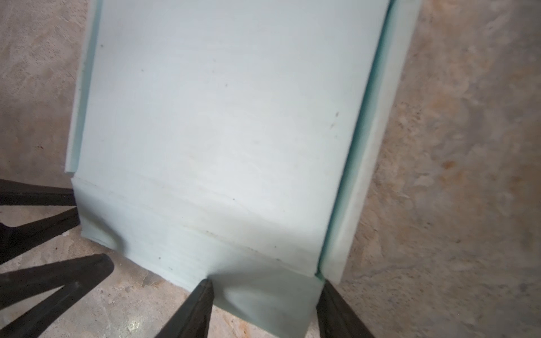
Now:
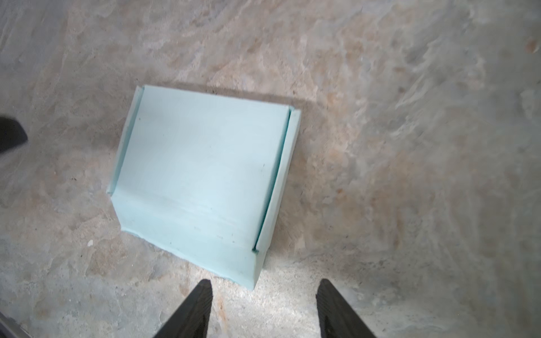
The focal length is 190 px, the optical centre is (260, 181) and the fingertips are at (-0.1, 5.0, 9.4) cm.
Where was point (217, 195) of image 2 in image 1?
[246, 174]
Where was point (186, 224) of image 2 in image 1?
[189, 225]
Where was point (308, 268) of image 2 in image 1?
[385, 287]
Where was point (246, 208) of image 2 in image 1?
[301, 196]
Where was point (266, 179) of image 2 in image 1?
[342, 142]
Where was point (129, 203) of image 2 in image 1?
[96, 191]
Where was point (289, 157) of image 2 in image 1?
[394, 96]
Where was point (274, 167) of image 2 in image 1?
[357, 117]
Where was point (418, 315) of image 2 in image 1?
out of view
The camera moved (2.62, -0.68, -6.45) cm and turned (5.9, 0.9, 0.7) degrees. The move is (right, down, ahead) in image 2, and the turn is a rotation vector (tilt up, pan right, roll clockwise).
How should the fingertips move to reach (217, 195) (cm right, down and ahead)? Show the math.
Same point in image 1: (246, 174)
Lens distortion: small
Corrected for the turn = (246, 174) rotated by (-5.9, -0.9, -0.7) degrees = (243, 194)
Disparity in x = 243 - 217 = 26 px
Pixels from centre = 243 - 260 = -17 px
Depth = (focal length · move right - pixels from centre · move ahead) / disparity = (190 · 2.62 - (-17) · (-6.45)) / 26 = (497.8 - 109.65) / 26 = 388.15 / 26 = 14.9 cm
Right of the camera = (x - centre x) · depth / focal length = (217 - 260) · 14.9 / 190 = -3.4 cm
Down from the camera = (y - centre y) · depth / focal length = (195 - 181) · 14.9 / 190 = 1.1 cm
Offset = (right, down, depth) - fingertips = (-3.4, 1.1, 14.9) - (-0.1, 5.0, 9.4) = (-3.3, -3.9, 5.5) cm
Between the fingers? no
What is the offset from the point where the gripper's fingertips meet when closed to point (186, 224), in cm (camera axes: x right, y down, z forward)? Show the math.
Same point in image 1: (189, 225)
Lens distortion: small, but non-square pixels can throw off triangulation
Depth by eye ≈ 15.2 cm
Right of the camera ≈ -5.9 cm
Down from the camera ≈ 3.1 cm
Offset = (right, down, depth) - fingertips = (-5.9, 3.1, 15.2) - (-0.1, 5.0, 9.4) = (-5.8, -1.9, 5.8) cm
Between the fingers? no
